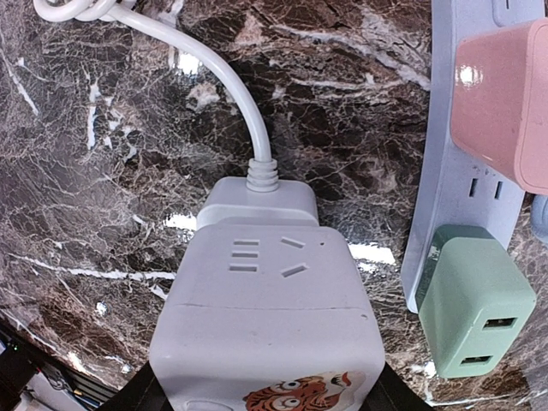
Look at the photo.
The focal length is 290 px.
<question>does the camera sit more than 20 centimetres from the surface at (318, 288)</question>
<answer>No</answer>
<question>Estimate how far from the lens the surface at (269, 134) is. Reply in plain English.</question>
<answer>Depth: 13 centimetres.</answer>
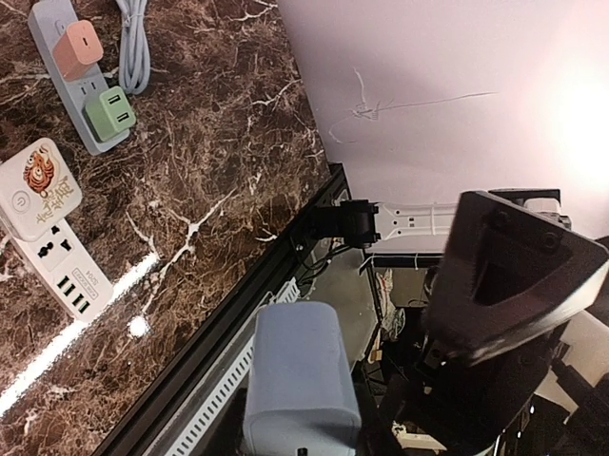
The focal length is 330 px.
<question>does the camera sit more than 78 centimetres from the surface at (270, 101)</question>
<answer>No</answer>
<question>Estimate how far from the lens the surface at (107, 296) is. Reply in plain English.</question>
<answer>Depth: 27 centimetres.</answer>
